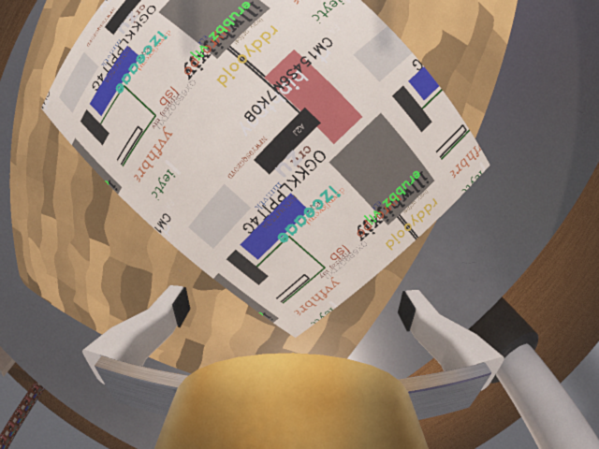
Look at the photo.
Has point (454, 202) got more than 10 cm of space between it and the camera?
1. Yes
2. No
1
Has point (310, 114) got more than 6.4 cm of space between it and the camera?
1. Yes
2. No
1
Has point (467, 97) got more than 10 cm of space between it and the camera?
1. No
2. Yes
2
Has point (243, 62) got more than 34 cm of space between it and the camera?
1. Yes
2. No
2
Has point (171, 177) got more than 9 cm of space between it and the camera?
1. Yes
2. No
1
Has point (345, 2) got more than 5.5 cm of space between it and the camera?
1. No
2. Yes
2
